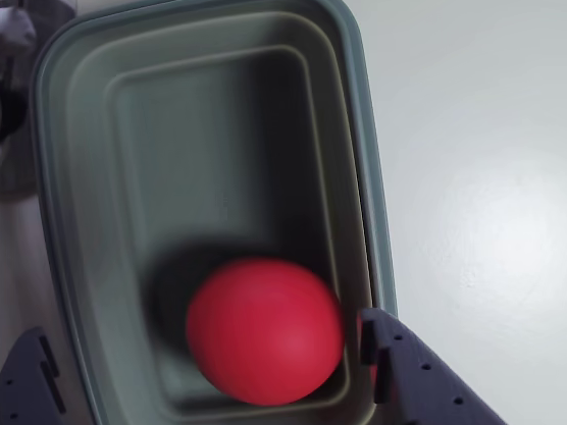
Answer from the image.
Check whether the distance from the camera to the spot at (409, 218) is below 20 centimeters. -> no
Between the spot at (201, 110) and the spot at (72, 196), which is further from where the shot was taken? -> the spot at (201, 110)
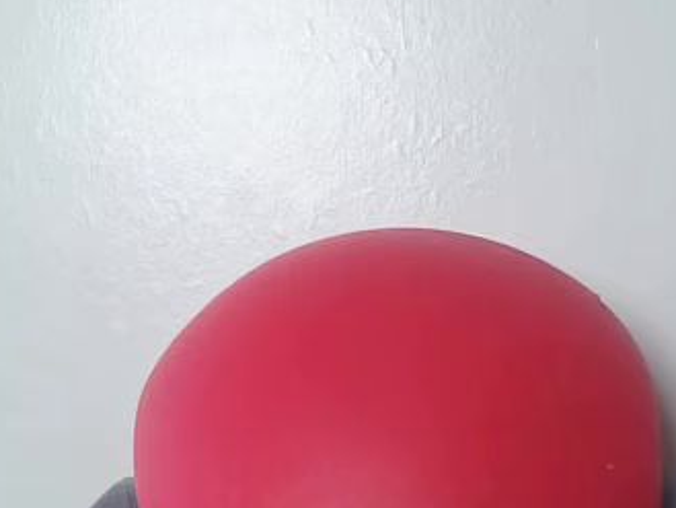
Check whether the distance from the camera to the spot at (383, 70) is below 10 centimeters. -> no
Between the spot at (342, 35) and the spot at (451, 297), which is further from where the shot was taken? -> the spot at (342, 35)
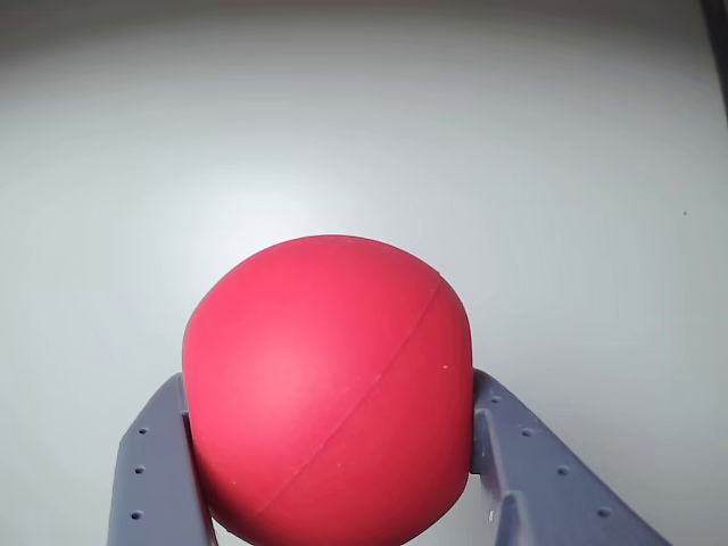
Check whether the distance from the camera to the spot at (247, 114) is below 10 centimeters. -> no
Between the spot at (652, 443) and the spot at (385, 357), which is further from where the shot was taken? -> the spot at (652, 443)
